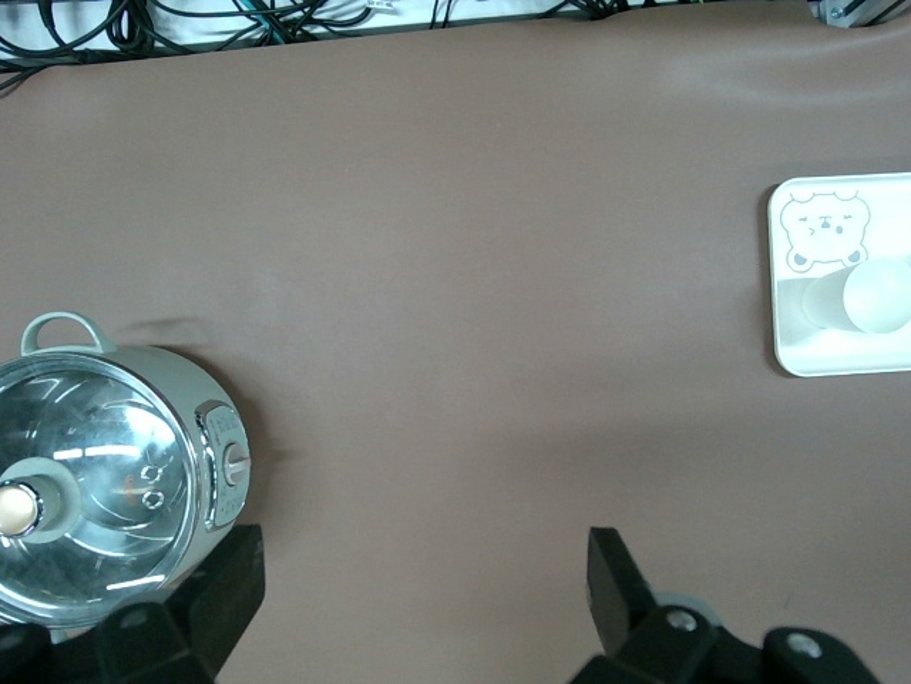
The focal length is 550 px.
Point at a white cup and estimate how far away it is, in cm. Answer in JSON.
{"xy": [864, 298], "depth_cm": 53.3}
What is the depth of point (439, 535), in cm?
61.6
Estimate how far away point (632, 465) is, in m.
0.619
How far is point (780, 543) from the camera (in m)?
0.622
